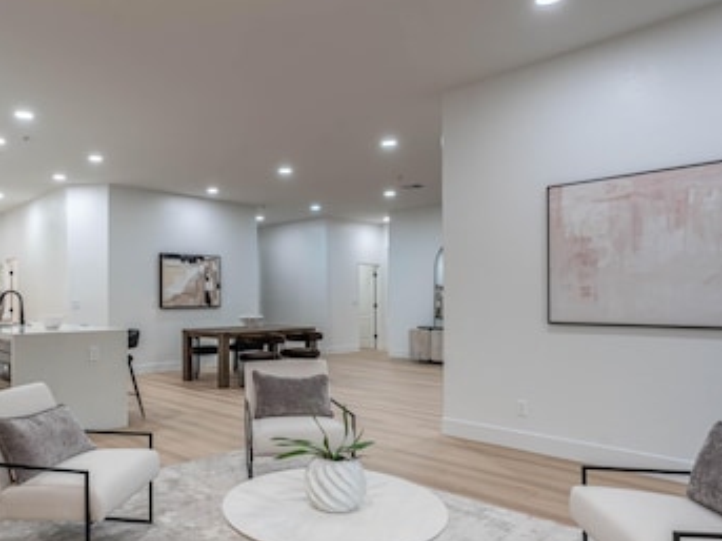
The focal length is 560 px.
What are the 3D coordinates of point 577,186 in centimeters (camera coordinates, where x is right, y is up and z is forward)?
(151, 60, 443)

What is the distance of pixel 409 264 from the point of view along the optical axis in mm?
11225

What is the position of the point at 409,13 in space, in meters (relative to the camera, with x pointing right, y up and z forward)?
(0.26, 1.61, 3.71)

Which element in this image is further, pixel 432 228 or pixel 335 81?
pixel 432 228

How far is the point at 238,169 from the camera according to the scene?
761 centimetres

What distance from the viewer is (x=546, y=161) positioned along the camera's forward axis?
15.1 feet

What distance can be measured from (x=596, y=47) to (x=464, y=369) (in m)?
2.60

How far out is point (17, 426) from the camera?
2369 millimetres

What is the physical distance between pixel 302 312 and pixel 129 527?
9238 millimetres

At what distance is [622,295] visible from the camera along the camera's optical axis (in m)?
4.23

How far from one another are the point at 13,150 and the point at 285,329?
4.47 metres

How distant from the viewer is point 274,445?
3.43m

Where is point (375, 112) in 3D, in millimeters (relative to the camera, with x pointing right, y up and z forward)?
(88, 1513, 5587)

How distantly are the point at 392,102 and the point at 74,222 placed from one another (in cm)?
575

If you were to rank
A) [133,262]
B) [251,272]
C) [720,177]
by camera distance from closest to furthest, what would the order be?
1. [720,177]
2. [133,262]
3. [251,272]

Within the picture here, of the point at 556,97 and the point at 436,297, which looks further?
the point at 436,297

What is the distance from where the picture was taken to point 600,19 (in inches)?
159

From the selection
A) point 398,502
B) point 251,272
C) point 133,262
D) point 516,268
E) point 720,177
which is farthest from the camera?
point 251,272

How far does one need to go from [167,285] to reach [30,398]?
619 centimetres

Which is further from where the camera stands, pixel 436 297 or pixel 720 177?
pixel 436 297

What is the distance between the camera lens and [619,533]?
2227 millimetres

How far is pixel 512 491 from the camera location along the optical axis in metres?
3.71

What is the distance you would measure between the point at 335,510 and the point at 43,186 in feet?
26.7
